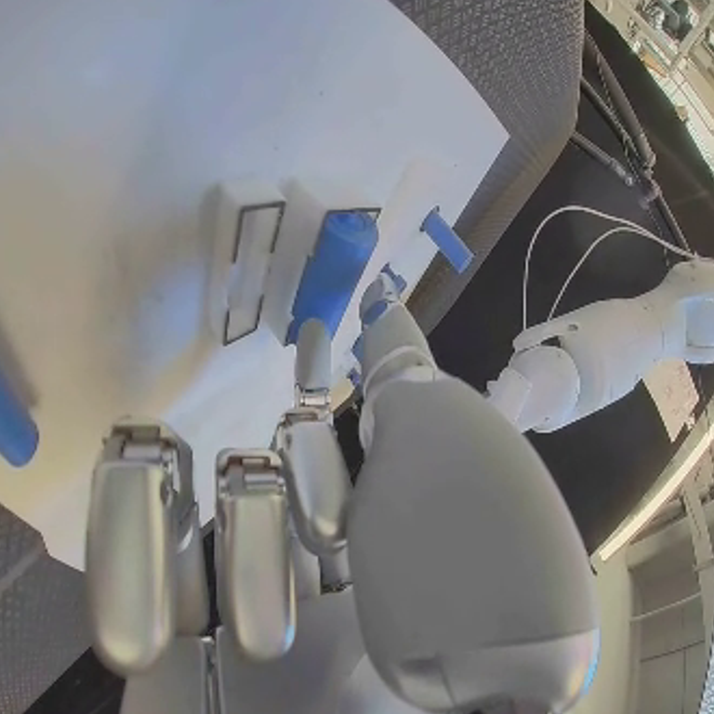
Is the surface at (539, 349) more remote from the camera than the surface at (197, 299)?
Yes.

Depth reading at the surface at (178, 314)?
4.2 inches.

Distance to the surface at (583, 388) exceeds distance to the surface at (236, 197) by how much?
8.5 inches.

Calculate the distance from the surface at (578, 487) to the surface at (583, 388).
35.0 inches.

